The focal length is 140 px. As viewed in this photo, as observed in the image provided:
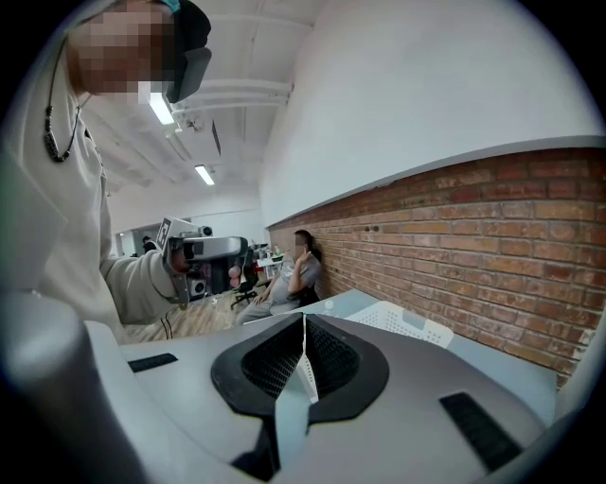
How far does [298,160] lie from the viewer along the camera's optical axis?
4.268 ft

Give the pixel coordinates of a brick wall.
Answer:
[492,256]

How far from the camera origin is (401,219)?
24.02 inches

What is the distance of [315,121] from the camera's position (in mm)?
884

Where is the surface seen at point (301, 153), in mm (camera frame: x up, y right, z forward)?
(864, -16, 1215)

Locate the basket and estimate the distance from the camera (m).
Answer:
(409, 322), 0.340 m

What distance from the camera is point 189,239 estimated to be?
7.23 inches

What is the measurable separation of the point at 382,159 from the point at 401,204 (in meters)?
0.233

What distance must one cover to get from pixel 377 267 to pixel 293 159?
1.367 meters

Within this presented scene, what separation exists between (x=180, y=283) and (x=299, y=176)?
1382 millimetres

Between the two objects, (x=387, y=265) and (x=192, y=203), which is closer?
(x=387, y=265)

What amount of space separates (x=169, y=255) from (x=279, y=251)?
8.787 feet

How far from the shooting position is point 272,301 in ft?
4.227

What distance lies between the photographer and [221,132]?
2.072 metres

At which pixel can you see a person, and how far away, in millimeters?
(295, 275), 1190 millimeters

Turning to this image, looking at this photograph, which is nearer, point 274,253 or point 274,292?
point 274,292

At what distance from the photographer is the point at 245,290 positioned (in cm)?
229.7

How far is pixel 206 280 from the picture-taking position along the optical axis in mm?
227

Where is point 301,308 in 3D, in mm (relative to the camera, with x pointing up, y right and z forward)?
(-405, -11, 870)

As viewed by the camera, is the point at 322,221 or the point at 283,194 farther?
the point at 283,194
